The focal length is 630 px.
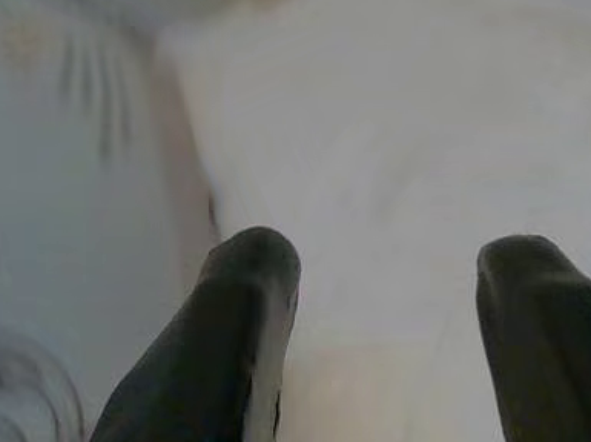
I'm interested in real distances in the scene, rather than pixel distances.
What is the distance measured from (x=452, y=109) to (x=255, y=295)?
43.9cm

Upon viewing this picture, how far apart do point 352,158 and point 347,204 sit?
0.191 feet

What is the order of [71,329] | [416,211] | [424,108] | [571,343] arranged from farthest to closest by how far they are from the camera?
[424,108], [416,211], [71,329], [571,343]

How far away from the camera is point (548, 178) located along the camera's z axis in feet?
1.237

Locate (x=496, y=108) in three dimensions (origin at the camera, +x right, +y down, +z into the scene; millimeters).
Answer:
(149, -84, 455)

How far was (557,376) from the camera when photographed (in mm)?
67

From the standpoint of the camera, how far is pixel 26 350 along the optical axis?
0.977ft

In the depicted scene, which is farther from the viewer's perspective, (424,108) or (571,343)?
(424,108)

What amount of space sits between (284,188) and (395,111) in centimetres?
11.6

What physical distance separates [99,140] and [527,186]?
38.0 centimetres

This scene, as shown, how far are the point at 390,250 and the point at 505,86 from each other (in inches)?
6.58

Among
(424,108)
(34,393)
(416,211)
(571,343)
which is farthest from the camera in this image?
(424,108)

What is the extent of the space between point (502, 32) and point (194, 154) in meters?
0.355

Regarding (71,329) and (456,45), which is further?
(456,45)

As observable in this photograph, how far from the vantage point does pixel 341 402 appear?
0.353 meters

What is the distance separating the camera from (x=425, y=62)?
0.560 meters

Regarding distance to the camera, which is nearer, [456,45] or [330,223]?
[330,223]

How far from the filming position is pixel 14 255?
350 mm

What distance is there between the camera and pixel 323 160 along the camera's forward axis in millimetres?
541

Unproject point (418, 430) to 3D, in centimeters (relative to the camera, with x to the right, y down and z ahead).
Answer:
(6.1, 10.5, 31.4)

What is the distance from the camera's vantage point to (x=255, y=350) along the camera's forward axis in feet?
0.230

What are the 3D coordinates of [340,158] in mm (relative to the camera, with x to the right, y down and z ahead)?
(38, -52, 527)

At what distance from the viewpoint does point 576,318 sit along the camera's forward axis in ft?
0.233
